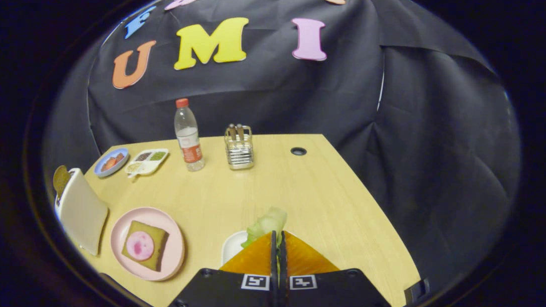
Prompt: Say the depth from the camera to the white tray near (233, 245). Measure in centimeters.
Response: About 23.1 centimeters.

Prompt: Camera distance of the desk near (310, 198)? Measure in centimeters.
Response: About 34.8 centimeters from the camera.

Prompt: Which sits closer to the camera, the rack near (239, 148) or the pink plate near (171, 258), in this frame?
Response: The pink plate is nearer.

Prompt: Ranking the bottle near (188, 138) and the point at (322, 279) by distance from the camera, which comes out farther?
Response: The bottle near (188, 138) is further.

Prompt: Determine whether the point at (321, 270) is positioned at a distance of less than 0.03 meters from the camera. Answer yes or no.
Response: No.

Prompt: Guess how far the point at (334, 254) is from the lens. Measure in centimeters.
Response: 21.5 centimeters or so.

